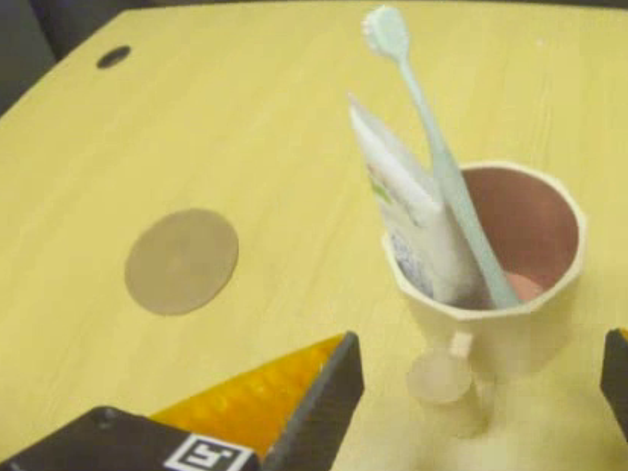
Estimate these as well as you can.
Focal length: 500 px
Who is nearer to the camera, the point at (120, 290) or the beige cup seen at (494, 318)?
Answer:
beige cup seen at (494, 318)
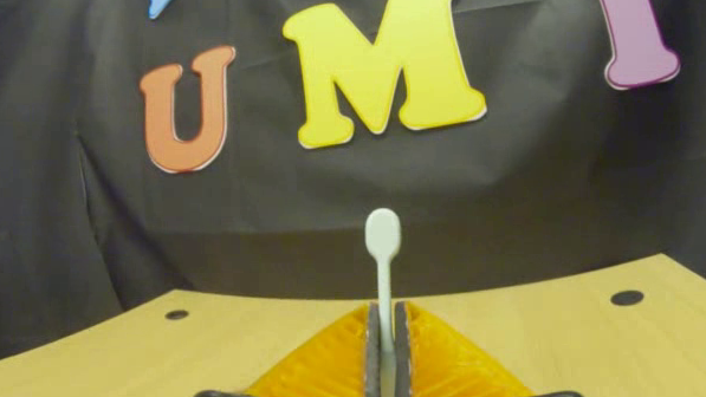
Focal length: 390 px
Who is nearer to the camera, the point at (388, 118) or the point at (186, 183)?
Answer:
point at (388, 118)
